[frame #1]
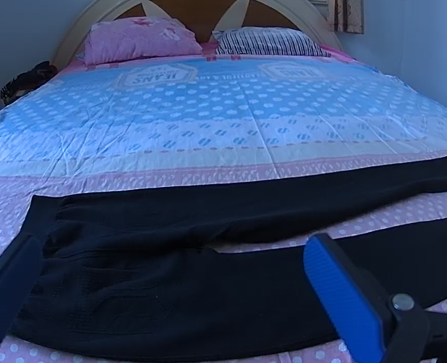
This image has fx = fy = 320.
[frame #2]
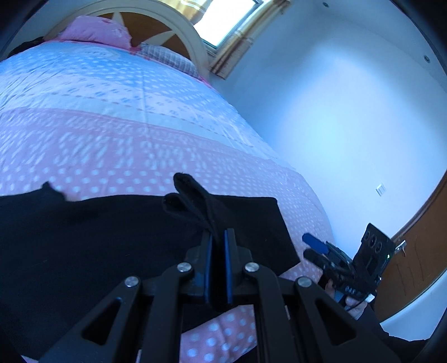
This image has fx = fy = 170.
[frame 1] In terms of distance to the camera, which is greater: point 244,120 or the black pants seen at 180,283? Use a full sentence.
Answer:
Of point 244,120 and the black pants seen at 180,283, the one with the larger depth is point 244,120.
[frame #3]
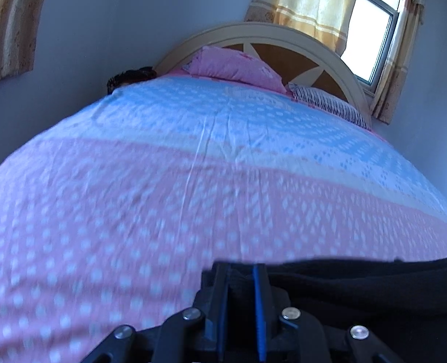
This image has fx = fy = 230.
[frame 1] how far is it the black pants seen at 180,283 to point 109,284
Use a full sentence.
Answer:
The real-world distance between the black pants seen at 180,283 and point 109,284 is approximately 3.1 inches.
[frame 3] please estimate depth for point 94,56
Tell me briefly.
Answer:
The depth of point 94,56 is 52.0 inches.
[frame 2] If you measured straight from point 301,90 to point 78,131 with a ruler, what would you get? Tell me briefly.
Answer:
The distance from point 301,90 to point 78,131 is 76.9 inches.
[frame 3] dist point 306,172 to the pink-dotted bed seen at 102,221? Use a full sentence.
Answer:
The direct distance between point 306,172 and the pink-dotted bed seen at 102,221 works out to 13.2 inches.
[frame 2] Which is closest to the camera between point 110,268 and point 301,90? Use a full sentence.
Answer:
Between point 301,90 and point 110,268, the nearer to the camera turns out to be point 110,268.
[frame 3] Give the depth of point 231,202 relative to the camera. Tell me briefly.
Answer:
Point 231,202 appears at a camera distance of 10.4 inches.
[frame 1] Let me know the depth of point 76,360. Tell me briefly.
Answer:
The z-distance from the camera to point 76,360 is 9.8 inches.
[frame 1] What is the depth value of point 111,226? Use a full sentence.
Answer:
From where the picture was taken, point 111,226 is about 15.9 inches away.
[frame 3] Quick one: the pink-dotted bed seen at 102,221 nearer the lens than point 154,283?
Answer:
no
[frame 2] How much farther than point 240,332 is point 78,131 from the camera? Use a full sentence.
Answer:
Behind point 240,332, at a greater camera distance, sits point 78,131, by 1.8 inches.
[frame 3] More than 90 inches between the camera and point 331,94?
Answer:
no
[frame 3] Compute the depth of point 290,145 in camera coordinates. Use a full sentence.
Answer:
The estimated depth of point 290,145 from the camera is 19.0 inches.
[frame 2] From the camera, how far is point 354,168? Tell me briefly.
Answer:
The camera depth at point 354,168 is 44.4 inches.
